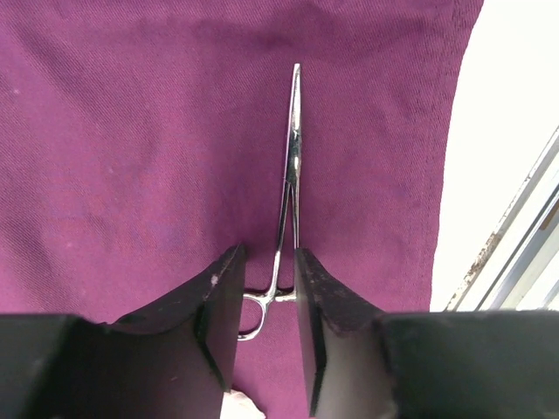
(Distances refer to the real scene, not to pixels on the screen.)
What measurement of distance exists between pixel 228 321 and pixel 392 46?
11.0 centimetres

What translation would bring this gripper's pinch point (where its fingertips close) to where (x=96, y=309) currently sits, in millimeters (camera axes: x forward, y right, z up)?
(6, -79, -27)

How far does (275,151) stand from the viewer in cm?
13.2

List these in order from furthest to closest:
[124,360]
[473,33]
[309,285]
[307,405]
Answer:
1. [307,405]
2. [473,33]
3. [309,285]
4. [124,360]

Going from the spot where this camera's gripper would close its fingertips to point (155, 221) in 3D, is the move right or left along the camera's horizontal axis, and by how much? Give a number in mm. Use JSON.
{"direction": "left", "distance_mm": 46}

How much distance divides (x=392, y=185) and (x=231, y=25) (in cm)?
8.5

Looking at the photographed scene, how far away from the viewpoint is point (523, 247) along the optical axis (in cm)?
16.4

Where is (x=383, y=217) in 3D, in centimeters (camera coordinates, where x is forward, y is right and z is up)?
(14.6, 4.3, -0.1)

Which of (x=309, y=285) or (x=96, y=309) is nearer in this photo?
(x=309, y=285)

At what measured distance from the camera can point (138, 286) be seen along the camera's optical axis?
0.15 metres

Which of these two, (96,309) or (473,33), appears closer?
(473,33)

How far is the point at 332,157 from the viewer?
0.13 m

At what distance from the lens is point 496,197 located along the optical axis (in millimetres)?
150

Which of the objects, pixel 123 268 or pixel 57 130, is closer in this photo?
pixel 57 130

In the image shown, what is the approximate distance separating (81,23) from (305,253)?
109 mm

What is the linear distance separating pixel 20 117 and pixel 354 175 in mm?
125

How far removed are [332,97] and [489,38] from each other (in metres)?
0.06

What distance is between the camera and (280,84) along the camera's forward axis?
0.12 metres

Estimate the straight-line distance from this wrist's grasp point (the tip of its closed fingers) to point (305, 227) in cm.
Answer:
1.9

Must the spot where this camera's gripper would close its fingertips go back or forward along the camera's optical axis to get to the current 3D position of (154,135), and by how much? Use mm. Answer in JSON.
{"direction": "back", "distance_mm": 23}

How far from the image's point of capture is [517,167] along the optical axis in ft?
0.47

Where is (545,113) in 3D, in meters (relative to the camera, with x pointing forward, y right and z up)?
(0.136, 0.106, 0.041)

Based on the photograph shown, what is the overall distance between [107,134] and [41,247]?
0.06 metres

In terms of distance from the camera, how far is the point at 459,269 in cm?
16.4

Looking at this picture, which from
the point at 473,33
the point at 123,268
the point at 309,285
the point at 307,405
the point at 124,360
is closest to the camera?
the point at 124,360

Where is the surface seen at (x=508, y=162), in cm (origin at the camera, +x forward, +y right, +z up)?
(14.3, 9.6, 2.2)

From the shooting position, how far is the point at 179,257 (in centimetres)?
14.7
